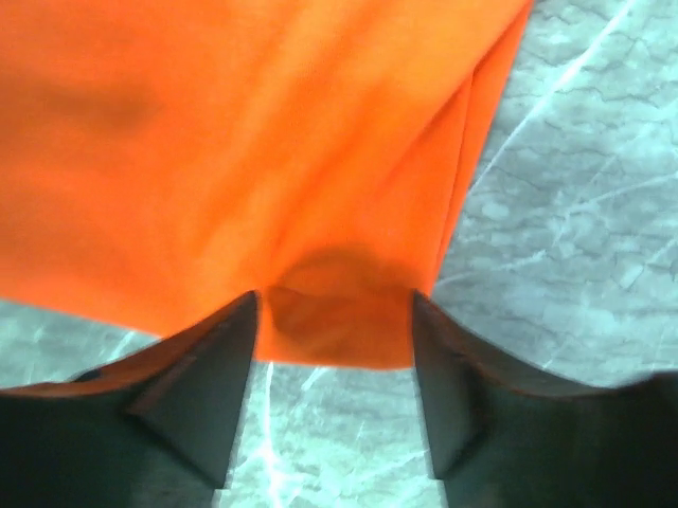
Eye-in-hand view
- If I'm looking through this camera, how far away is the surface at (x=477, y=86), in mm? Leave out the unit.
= 133
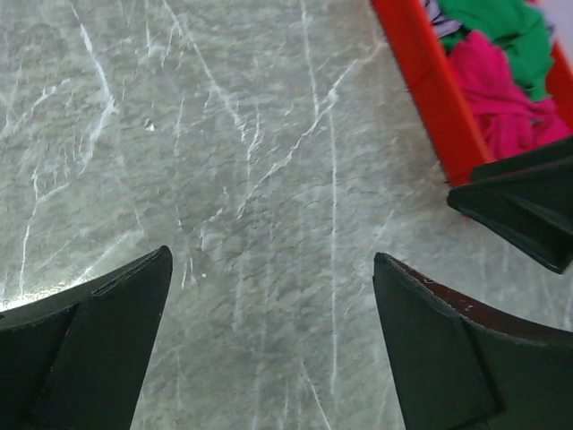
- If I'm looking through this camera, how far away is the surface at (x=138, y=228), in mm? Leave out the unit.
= 323
